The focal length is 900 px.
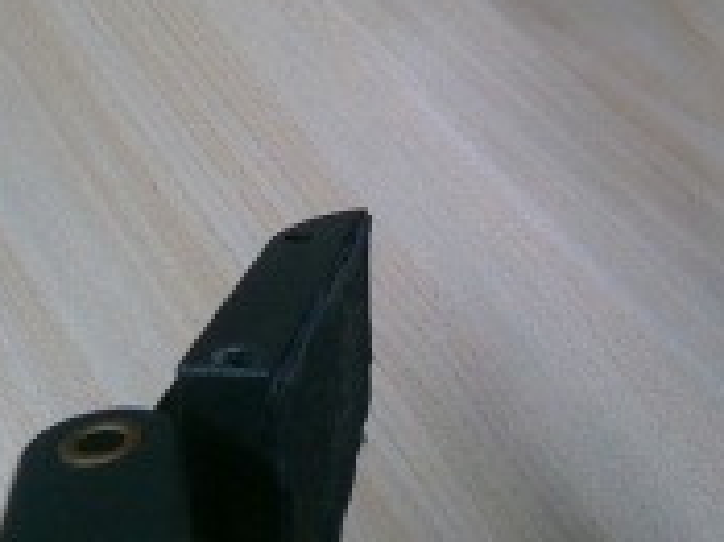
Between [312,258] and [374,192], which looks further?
[374,192]

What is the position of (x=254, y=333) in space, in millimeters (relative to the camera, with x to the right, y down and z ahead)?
(-9, 5, 78)

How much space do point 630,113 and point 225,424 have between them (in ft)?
0.440

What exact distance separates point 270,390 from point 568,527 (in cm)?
9.2

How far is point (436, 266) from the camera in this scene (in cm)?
17.0

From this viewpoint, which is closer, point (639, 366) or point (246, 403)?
point (246, 403)

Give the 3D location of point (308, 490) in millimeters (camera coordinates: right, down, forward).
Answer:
(-4, 18, 79)

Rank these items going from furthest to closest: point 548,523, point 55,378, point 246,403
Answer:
point 55,378
point 548,523
point 246,403

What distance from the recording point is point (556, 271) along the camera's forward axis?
0.167 meters

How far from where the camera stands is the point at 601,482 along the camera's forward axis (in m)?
0.149

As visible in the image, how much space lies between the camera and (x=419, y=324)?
0.541 feet

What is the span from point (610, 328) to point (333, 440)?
0.088 metres

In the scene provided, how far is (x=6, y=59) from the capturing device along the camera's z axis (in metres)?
0.201

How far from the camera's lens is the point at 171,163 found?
0.185m

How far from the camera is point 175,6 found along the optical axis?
0.668ft

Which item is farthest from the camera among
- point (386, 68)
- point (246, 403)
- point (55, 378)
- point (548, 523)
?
point (386, 68)

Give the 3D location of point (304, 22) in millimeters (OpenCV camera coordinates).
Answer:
(-12, -55, 198)

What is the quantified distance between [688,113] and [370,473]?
9.7cm

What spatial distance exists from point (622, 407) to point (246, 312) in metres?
0.094

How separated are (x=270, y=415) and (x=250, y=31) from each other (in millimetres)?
143

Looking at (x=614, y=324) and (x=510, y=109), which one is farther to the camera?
(x=510, y=109)

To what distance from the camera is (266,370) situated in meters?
0.072

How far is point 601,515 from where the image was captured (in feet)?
0.483
